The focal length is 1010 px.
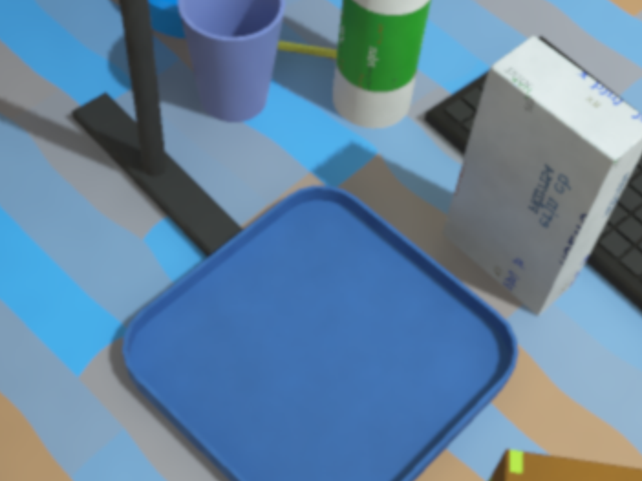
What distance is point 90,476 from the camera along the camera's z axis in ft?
1.946

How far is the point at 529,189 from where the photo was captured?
0.601 metres

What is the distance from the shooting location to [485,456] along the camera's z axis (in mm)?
614

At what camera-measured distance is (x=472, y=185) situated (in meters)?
0.643

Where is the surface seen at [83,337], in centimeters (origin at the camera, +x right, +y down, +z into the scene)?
(-15.2, 6.2, 64.3)

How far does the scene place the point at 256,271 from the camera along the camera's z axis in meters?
0.675

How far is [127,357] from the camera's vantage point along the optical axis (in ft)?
2.029

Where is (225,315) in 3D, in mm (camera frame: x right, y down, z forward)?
(-62, 49, 655)

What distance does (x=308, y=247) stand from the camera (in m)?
0.688

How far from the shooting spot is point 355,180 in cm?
72.6

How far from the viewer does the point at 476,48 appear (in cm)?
80.7
